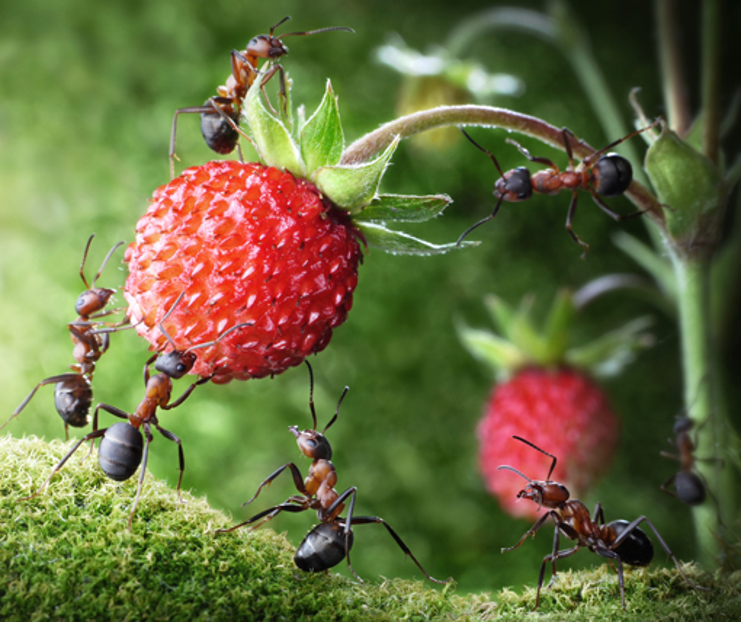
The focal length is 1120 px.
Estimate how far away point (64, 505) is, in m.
0.05
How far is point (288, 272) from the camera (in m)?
0.06
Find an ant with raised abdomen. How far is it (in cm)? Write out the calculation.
Pixel: (321, 500)
Endpoints: (307, 361), (362, 582)
Apparent size = sqrt((362 - 307)**2 + (582 - 361)**2) = 228 px
True size ~ 1.1 cm
Distance = focal length * true size / apparent size = 1120 * 1.1 / 228 = 5.4 cm
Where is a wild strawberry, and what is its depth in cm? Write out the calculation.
Pixel: (265, 246)
Endpoints: (143, 336), (395, 144)
Apparent size = sqrt((395 - 143)**2 + (336 - 144)**2) = 317 px
True size ~ 1.6 cm
Distance = focal length * true size / apparent size = 1120 * 1.6 / 317 = 5.7 cm
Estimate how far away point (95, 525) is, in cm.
5.0
